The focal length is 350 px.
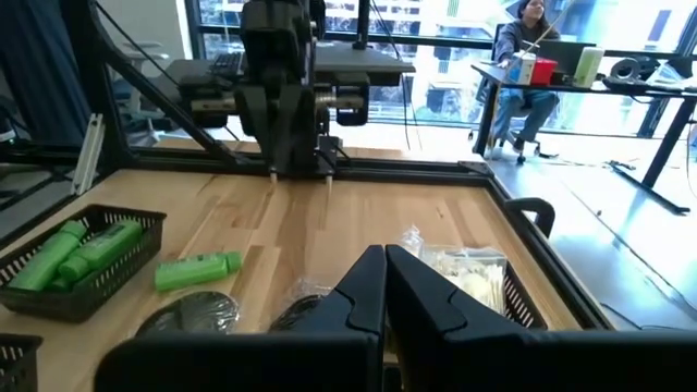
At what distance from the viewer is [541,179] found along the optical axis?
9.241 ft

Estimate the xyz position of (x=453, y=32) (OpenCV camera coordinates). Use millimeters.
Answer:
(903, -1511, 3239)

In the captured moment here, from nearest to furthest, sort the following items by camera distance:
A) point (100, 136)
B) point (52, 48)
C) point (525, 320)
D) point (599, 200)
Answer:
point (525, 320)
point (100, 136)
point (52, 48)
point (599, 200)

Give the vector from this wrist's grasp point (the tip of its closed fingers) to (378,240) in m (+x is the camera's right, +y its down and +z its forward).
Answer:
(0.024, 0.047, 0.421)

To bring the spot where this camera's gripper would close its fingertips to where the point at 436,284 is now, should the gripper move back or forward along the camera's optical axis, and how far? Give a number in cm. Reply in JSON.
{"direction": "back", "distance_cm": 3.3}

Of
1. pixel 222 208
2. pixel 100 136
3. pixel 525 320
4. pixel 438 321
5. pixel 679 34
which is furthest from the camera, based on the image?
pixel 679 34

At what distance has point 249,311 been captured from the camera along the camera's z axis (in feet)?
1.290

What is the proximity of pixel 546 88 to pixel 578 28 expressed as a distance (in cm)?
173.8

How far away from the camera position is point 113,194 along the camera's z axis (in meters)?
0.601

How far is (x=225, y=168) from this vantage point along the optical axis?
2.262ft

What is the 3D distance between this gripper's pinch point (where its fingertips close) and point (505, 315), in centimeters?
32.1

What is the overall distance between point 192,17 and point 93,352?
12.087 feet

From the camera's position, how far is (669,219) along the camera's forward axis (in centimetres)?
234.8

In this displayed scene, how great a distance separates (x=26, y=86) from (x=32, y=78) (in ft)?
0.134

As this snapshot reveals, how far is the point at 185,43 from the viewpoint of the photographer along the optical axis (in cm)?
323.5

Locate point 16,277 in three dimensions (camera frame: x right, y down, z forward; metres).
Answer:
(-0.351, 0.084, 0.362)

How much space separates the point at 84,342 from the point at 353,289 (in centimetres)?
40.3

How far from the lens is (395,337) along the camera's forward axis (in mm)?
88

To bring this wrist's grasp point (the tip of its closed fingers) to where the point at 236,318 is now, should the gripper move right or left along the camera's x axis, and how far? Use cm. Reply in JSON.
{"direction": "left", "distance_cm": 14.0}

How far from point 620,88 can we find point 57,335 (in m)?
2.745

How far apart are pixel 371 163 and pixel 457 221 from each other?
236 mm

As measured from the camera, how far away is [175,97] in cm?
73.8

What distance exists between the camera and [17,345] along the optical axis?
286mm

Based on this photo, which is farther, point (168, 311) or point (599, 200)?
point (599, 200)

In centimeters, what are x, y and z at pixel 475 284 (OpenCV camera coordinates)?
(12.4, 9.2, 36.5)

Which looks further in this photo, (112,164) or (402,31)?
(402,31)

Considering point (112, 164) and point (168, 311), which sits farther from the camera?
point (112, 164)
